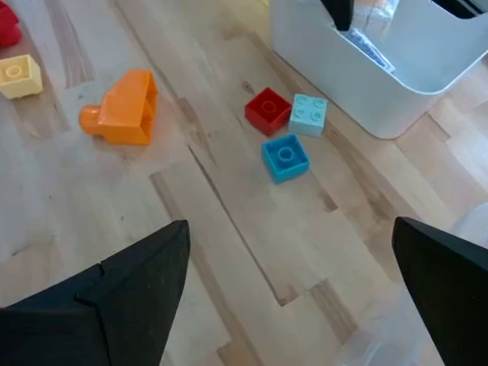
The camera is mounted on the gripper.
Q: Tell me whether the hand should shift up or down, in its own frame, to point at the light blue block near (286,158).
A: Down.
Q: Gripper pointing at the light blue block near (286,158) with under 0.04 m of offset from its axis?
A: Yes.
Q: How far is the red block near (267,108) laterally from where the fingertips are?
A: Left: 1.1 cm.
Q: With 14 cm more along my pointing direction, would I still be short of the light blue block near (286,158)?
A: Yes.
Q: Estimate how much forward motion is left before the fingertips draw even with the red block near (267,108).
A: Roughly 22.2 cm.
